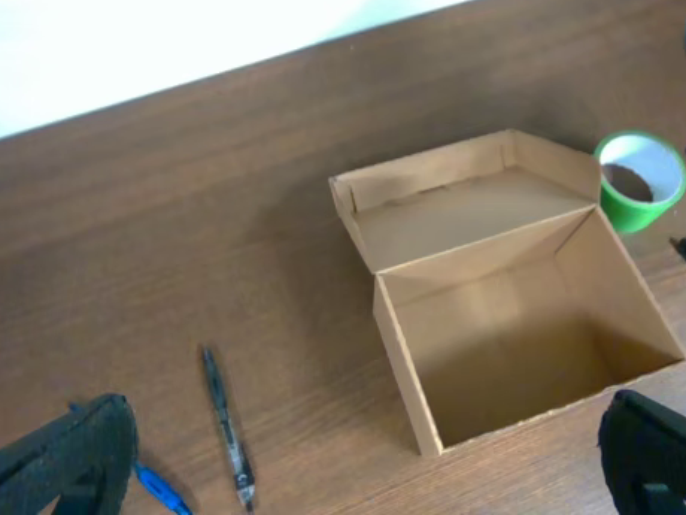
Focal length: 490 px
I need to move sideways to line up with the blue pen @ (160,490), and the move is 0.174 m to the left.
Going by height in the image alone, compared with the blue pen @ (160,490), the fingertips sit higher.
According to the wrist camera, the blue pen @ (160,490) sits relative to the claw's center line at 0.273 m down.
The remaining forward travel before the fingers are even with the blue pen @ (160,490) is 0.190 m.
